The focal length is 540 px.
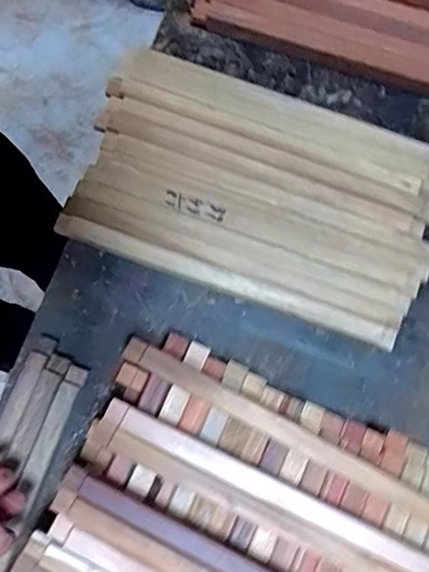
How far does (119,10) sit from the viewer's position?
140.8cm

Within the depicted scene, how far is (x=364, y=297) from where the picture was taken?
540 millimetres

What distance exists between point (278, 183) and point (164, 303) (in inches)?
6.73

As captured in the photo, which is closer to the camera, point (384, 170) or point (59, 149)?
point (384, 170)

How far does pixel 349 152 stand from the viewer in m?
0.567

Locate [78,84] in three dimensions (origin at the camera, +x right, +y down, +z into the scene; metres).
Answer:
(-0.344, -0.506, 1.380)

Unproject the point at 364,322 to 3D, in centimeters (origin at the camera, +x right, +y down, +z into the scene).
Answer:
(14.9, 3.7, 53.6)

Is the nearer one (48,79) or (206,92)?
(206,92)

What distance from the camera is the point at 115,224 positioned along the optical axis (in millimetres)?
543

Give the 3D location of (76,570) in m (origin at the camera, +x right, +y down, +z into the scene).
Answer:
(-0.112, 0.231, 0.420)

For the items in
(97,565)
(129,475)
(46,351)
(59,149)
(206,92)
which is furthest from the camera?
(59,149)

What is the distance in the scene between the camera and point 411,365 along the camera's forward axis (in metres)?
0.560

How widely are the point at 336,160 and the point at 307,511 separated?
0.347 m

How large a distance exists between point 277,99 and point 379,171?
13.1 cm

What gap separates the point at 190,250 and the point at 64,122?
3.213ft

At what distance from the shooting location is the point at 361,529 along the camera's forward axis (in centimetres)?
43.9

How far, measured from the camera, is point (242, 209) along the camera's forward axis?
555mm

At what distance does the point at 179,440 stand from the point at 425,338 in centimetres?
29.0

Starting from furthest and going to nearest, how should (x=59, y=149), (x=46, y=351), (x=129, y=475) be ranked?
(x=59, y=149), (x=46, y=351), (x=129, y=475)

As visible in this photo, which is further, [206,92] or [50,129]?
[50,129]

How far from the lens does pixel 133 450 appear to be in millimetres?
445

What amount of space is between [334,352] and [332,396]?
0.150 ft

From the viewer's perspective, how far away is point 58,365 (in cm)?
51.7
